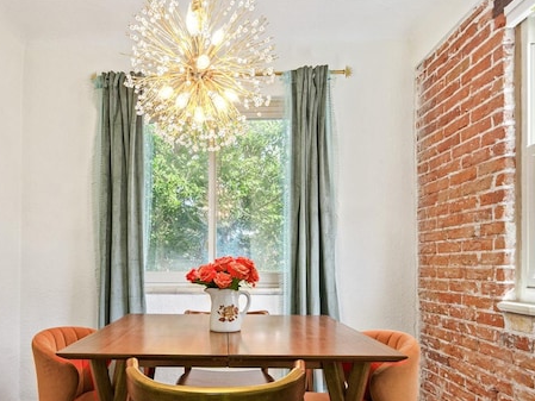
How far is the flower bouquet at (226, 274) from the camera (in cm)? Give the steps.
Endpoints: (185, 274), (259, 278)
Physical span ≈ 30.2 cm
Span in the image = √((259 − 185)² + (278 − 274)²) = 74 px
Focal length ≈ 390 px
Depth = focal length × physical span / span in the image = 390 × 30.2 / 74 = 159.2 cm
